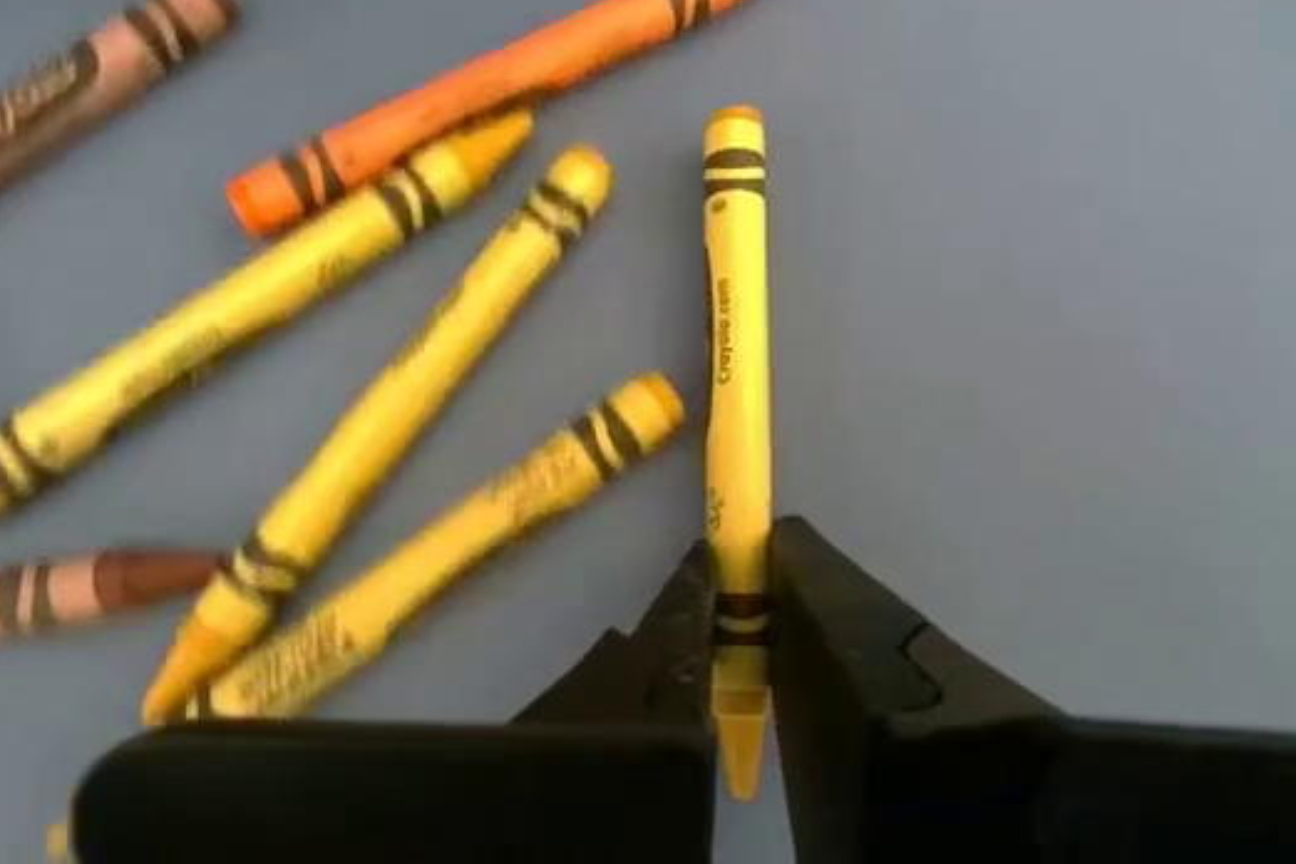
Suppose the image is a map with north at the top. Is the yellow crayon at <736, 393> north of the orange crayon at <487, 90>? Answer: no
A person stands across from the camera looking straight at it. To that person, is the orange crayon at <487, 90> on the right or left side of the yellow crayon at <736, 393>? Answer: right
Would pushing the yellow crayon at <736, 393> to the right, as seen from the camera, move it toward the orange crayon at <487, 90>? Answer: no
